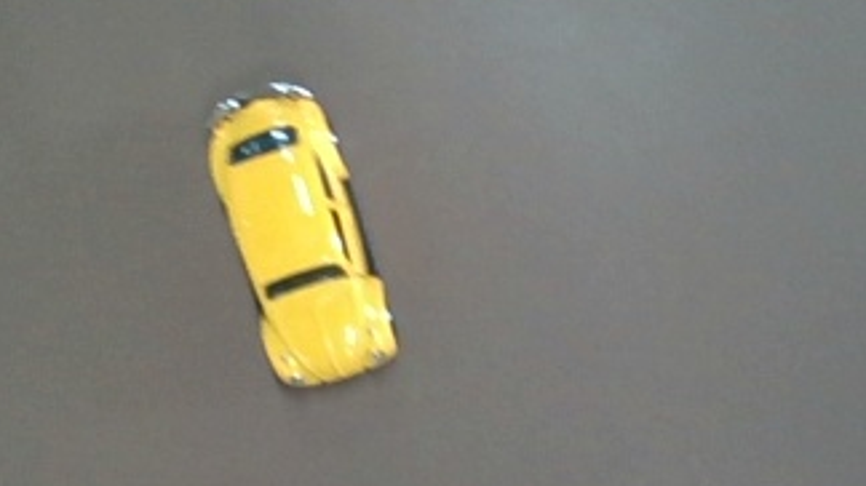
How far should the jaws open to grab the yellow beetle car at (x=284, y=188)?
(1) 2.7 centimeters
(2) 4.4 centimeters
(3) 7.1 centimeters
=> 2
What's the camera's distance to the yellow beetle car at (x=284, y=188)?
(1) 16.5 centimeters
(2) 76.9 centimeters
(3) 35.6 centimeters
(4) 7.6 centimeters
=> 3
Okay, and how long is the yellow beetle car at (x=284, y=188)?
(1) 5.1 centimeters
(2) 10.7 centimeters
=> 2
